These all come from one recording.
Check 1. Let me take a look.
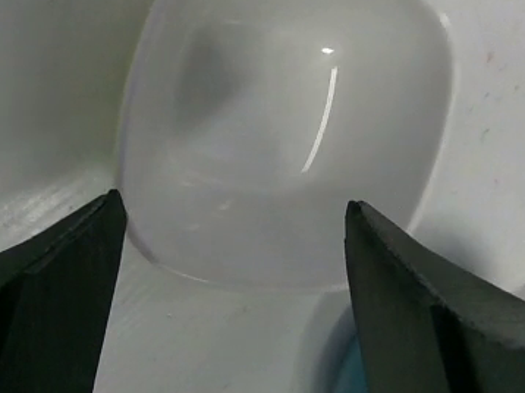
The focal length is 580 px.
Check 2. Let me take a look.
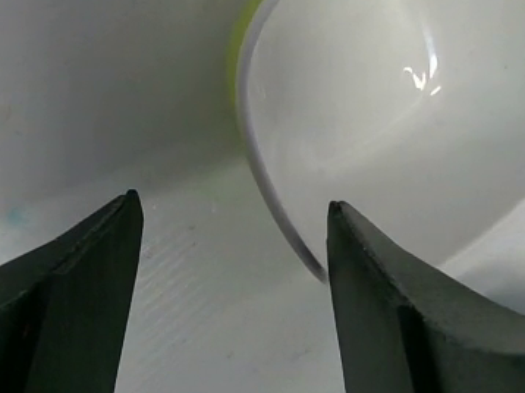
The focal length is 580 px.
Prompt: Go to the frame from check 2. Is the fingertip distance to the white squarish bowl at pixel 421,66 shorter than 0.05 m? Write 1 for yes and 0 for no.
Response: 0

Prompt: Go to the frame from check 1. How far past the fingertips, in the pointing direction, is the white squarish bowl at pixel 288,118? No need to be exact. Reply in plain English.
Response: The fingertips would come level with the white squarish bowl at pixel 288,118 after a forward move of 0.06 m.

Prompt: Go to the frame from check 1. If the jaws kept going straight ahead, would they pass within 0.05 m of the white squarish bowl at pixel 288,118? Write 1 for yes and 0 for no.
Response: 1

